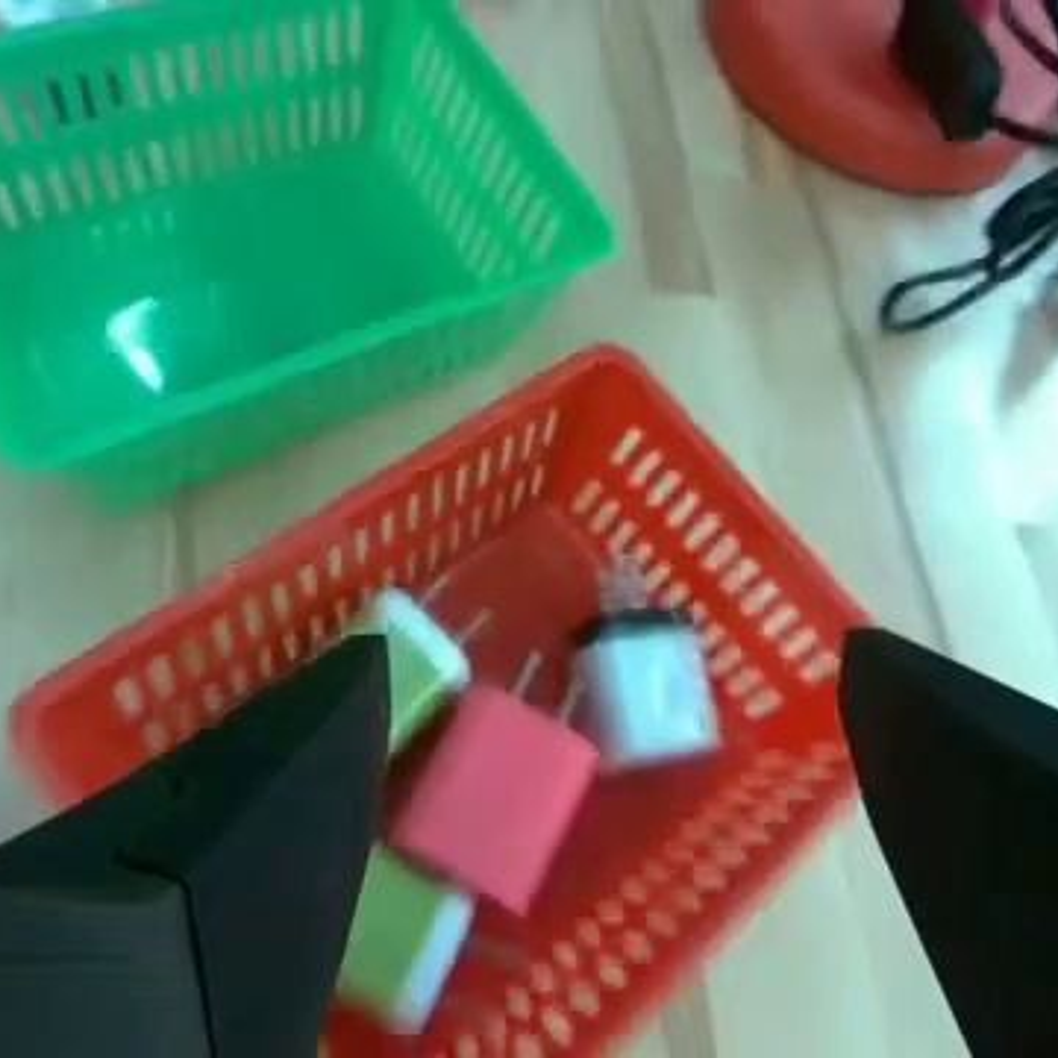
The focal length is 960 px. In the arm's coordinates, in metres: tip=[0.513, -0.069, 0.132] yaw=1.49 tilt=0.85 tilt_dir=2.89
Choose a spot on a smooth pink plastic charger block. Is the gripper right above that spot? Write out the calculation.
Smooth pink plastic charger block: at (489, 809)
Spot straight below the gripper: (507, 843)
Gap right in the image ≈ -0.005 m
Gap up in the image ≈ 0.007 m
Image right, in the arm's axes = (cos(yaw), sin(yaw)) = (cos(1.49), sin(1.49)) = (0.081, 0.997)
Image up, in the arm's axes = (-sin(yaw), cos(yaw)) = (-0.997, 0.081)
Move = gap right × image right + gap up × image up = -0.005 × (0.081, 0.997) + 0.007 × (-0.997, 0.081) = (-0.007, -0.004) m
Target = tip + move = (0.513, -0.069) + (-0.007, -0.004) = (0.506, -0.073) m
Length of the move = √((-0.007)² + (-0.004)²) = 0.008 m
Lined up (within 0.02 m)? 0.008 < 0.02, so yes
